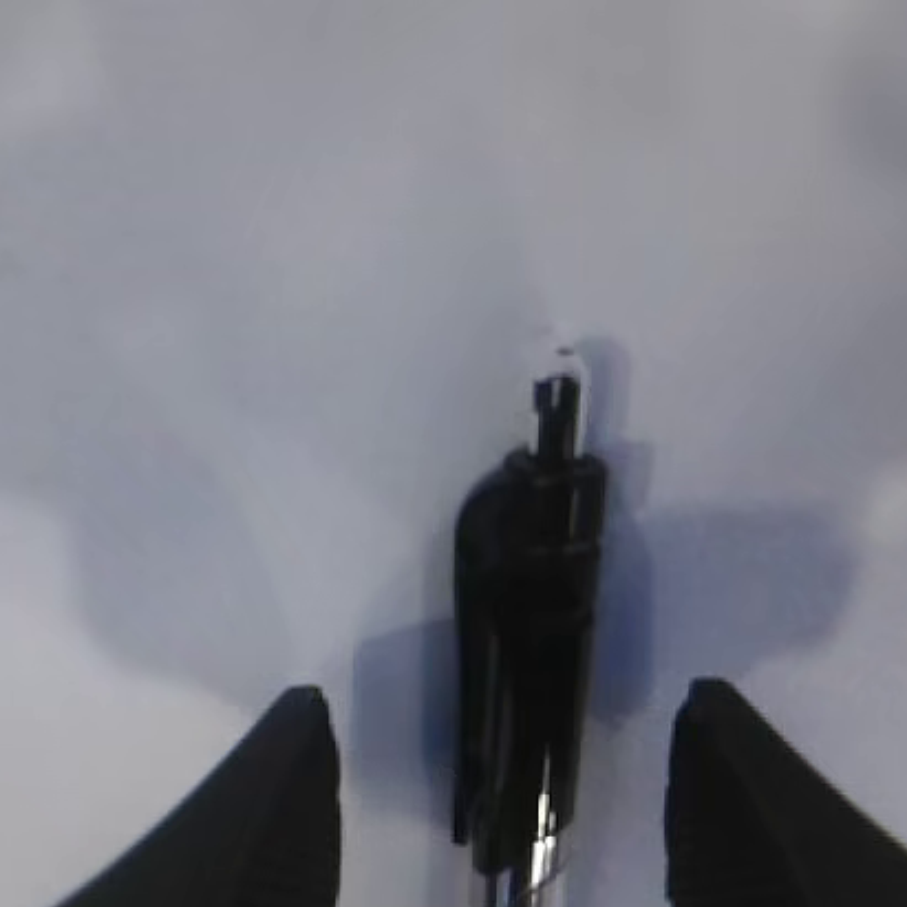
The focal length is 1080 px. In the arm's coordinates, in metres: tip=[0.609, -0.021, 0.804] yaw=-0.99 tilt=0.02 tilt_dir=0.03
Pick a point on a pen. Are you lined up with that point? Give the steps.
Pen: pixel (526, 665)
Going straight down, the gripper lands at: (497, 715)
Gap right in the image: about 0.003 m
Gap up in the image: about 0.006 m
Image right, in the arm's axes = (cos(yaw), sin(yaw)) = (cos(-0.99), sin(-0.99)) = (0.549, -0.836)
Image up, in the arm's axes = (-sin(yaw), cos(yaw)) = (0.836, 0.549)
Move = gap right * image right + gap up * image up = 0.003 * (0.549, -0.836) + 0.006 * (0.836, 0.549) = (0.007, 0.001) m
Goal = tip + move = (0.609, -0.021) + (0.007, 0.001) = (0.616, -0.020) m
Distance to move = sqrt(0.007^2 + 0.001^2) = 0.007 m
Lined up (within 0.02 m)? 0.007 < 0.02, so yes
